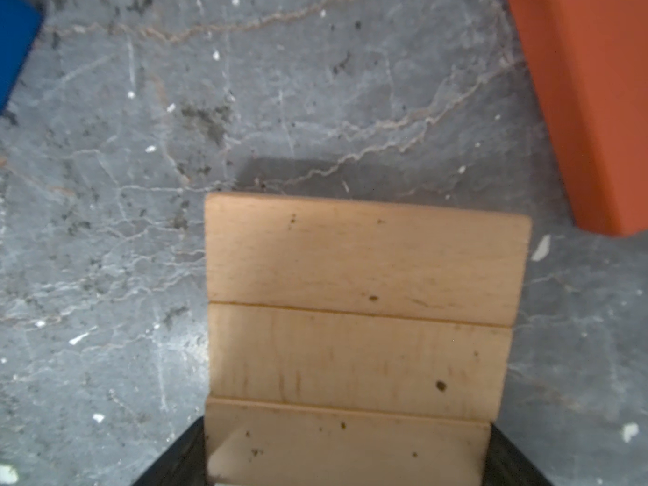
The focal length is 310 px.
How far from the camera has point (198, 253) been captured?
0.093 metres

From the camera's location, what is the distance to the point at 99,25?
0.085m

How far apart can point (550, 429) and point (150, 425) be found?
0.413 ft

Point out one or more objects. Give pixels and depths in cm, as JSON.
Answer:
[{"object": "tan bars", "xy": [363, 311], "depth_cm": 7.5}]

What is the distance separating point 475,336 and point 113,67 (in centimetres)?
11.1

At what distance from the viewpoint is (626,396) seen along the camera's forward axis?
8.5 centimetres

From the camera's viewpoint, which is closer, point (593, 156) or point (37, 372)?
point (593, 156)

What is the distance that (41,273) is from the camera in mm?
100

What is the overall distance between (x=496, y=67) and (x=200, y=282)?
0.095 metres

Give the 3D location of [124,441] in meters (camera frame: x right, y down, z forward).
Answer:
(-0.065, 0.062, 0.107)

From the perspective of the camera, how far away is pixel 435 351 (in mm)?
74

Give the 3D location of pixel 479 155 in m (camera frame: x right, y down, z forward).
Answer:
(0.040, -0.021, 0.079)

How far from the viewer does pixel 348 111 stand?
0.267ft

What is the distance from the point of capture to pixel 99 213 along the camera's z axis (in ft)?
0.309

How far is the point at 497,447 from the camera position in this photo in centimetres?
7.5

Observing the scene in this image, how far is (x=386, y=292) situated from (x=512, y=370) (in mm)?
49

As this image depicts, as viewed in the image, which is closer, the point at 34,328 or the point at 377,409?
the point at 377,409
